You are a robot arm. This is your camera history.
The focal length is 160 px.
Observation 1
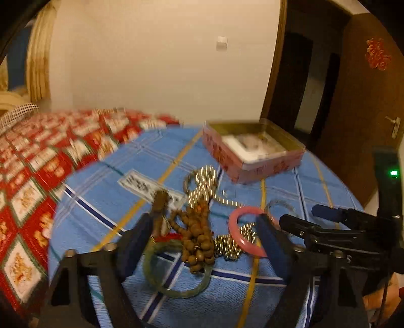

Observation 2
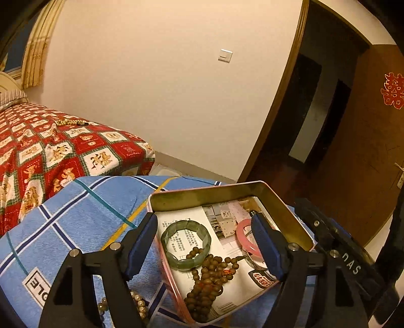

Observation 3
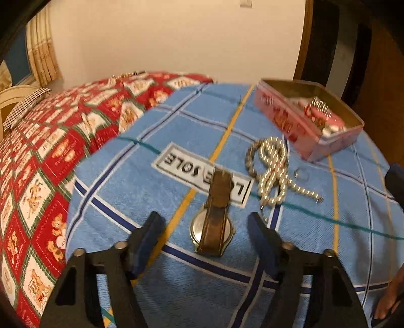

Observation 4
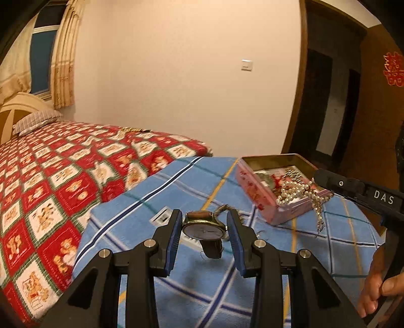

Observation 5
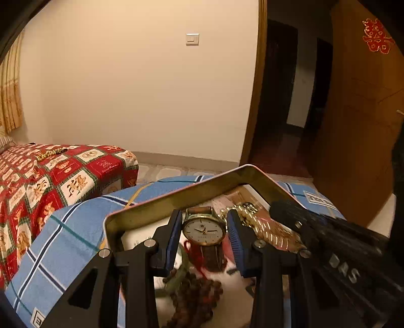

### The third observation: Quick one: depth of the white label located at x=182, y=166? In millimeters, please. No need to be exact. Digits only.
153

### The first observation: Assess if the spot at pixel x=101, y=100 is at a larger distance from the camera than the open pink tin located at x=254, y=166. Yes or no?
yes

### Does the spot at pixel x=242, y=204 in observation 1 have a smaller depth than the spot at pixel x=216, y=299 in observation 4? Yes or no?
no

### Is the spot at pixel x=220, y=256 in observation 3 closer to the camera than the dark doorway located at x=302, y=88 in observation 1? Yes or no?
yes

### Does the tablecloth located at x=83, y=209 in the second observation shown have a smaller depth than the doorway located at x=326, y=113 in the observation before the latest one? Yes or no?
yes

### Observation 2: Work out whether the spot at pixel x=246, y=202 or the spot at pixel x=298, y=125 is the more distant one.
spot at pixel x=298, y=125

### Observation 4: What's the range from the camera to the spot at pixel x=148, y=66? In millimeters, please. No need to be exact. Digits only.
1250

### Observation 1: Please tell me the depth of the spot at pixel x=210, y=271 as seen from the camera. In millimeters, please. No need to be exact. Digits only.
128

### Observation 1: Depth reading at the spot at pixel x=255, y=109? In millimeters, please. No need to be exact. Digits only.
1233

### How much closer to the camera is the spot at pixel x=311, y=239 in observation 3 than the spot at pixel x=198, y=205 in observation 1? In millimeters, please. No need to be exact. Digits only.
63

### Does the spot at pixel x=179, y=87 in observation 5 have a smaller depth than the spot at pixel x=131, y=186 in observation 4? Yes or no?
no

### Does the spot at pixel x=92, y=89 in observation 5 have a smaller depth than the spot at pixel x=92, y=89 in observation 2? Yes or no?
yes

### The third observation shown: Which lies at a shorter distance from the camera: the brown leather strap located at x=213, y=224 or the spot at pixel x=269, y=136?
brown leather strap located at x=213, y=224

